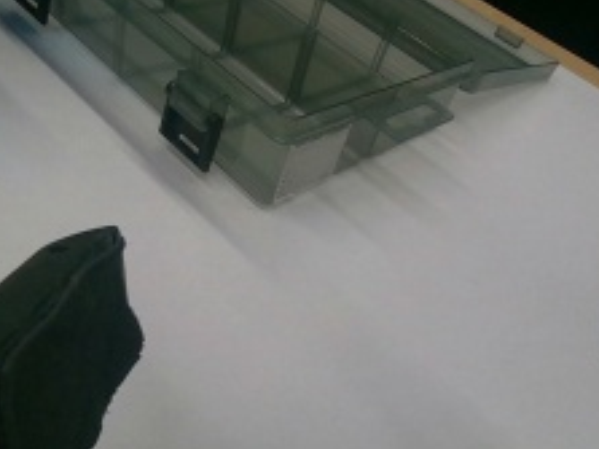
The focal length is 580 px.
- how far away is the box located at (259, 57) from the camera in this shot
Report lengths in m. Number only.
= 0.28
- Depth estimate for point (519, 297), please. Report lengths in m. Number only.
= 0.22
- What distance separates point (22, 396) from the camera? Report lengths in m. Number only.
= 0.06
